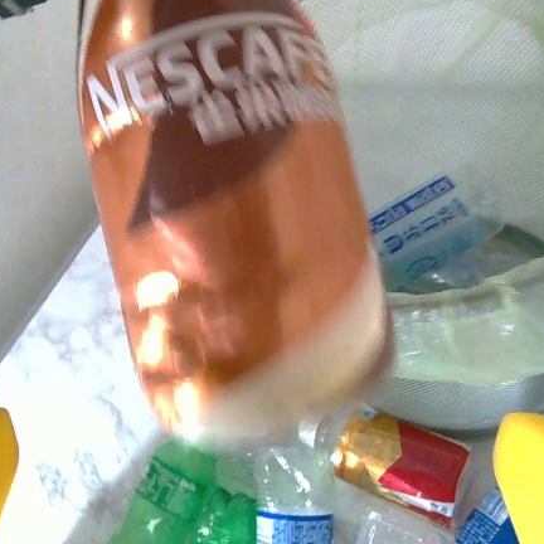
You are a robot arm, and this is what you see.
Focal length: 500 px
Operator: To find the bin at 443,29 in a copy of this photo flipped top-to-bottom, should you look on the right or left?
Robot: Right
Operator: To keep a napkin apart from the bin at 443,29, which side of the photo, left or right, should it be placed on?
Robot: Left
